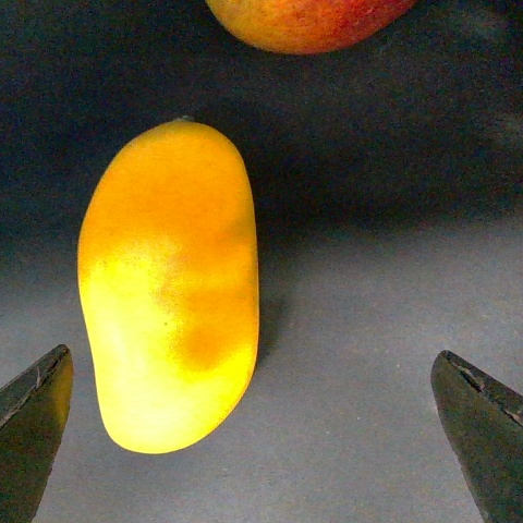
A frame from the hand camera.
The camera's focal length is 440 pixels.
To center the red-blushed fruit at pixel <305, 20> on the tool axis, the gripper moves 0.7 inches to the right and 2.7 inches up.
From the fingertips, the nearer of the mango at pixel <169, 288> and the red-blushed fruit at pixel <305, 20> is the mango.
